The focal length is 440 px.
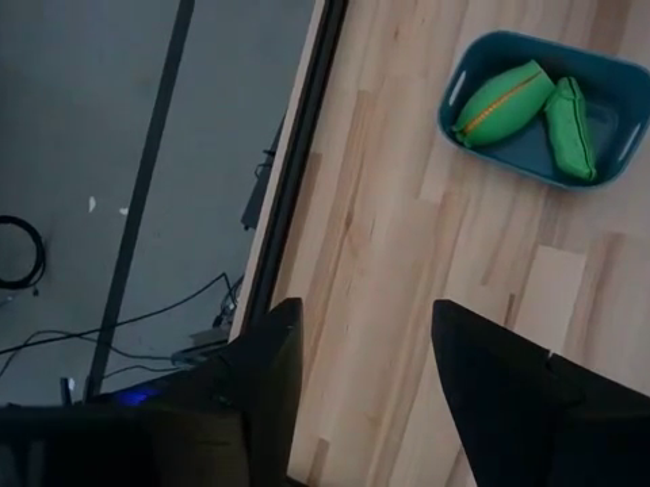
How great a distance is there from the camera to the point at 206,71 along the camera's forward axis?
161.0cm

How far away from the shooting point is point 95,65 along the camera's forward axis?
5.937ft

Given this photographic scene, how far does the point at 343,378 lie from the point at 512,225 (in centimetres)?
23.1

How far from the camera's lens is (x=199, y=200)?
157.1 centimetres

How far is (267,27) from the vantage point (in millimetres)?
1535

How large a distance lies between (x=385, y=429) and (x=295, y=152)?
1.021 ft

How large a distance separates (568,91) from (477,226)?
0.464 feet

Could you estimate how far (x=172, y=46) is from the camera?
5.504ft

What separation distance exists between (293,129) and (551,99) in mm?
260

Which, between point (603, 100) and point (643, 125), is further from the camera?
point (603, 100)

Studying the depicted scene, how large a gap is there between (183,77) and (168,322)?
2.986ft

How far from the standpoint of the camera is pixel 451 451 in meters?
0.419

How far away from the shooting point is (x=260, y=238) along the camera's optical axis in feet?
1.639

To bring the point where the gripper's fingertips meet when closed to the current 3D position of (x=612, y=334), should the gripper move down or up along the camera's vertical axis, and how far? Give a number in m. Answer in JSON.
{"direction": "down", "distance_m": 0.061}

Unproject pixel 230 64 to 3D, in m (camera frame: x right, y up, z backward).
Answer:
(-0.338, 0.644, -1.575)

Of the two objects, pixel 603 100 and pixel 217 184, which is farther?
pixel 217 184

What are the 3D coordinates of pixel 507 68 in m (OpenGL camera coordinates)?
(0.169, 0.163, -0.404)

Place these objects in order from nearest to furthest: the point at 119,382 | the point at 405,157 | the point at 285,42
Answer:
the point at 405,157 < the point at 285,42 < the point at 119,382

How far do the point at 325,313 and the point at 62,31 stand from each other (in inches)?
81.47

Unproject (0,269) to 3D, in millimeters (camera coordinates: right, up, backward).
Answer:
(-1412, -115, -1898)

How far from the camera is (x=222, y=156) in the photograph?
61.16 inches

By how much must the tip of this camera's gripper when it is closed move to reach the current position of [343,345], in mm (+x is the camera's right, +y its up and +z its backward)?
(8, -89, -357)

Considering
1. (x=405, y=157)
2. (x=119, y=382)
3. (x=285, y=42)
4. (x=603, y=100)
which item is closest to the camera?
(x=603, y=100)

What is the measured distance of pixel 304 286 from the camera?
0.489 meters

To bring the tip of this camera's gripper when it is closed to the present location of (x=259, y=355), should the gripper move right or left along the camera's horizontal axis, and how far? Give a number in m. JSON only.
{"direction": "left", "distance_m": 0.022}

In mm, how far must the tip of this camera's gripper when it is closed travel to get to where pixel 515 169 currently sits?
328
